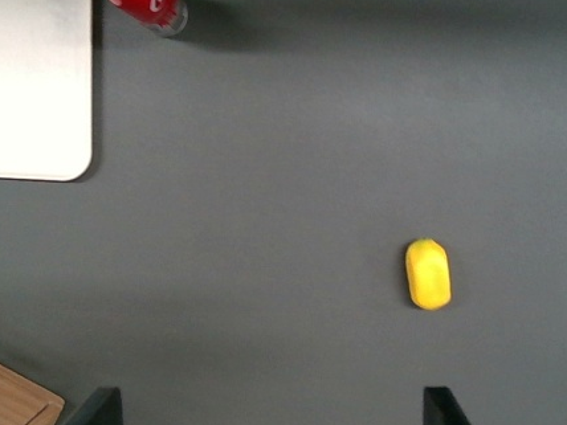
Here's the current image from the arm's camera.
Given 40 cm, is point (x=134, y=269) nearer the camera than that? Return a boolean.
False
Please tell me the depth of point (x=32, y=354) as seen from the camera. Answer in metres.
0.631 m
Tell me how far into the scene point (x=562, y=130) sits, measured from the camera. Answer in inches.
22.8 in
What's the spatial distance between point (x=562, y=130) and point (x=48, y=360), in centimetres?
67.4 cm
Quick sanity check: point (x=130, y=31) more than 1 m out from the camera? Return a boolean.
False
